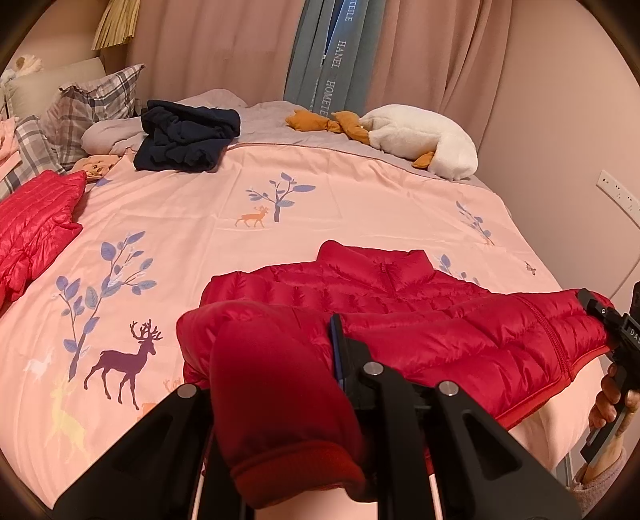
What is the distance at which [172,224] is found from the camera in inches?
14.53

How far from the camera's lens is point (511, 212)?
0.981 m

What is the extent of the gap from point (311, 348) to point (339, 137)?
796 millimetres

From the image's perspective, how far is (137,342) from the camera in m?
0.206

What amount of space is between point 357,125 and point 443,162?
329mm

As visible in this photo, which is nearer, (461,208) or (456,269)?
(456,269)

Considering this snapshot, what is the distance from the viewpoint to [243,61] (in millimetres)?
856

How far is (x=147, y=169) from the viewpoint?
47.4cm

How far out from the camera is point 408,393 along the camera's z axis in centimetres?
6.5

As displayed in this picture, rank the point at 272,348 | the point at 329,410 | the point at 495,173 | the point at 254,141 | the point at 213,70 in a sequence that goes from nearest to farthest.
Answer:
the point at 329,410 → the point at 272,348 → the point at 254,141 → the point at 213,70 → the point at 495,173

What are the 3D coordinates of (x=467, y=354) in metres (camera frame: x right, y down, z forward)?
(0.081, 0.051, 0.106)

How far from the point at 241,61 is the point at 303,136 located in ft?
2.270

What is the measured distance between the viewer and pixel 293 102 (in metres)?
1.040

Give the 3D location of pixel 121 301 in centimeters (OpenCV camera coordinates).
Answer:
(-25.4, 5.5, 23.5)

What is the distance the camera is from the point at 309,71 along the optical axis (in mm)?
928

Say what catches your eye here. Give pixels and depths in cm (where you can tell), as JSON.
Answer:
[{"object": "white plush goose", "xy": [424, 140], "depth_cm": 68.3}, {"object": "jacket", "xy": [400, 304]}, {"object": "dark garment", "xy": [184, 136], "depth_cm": 46.3}, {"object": "bed", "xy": [280, 200], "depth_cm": 48.9}, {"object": "curtain", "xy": [440, 52]}]

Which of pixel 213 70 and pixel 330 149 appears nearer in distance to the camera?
pixel 330 149

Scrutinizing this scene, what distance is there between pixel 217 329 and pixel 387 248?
0.383 meters
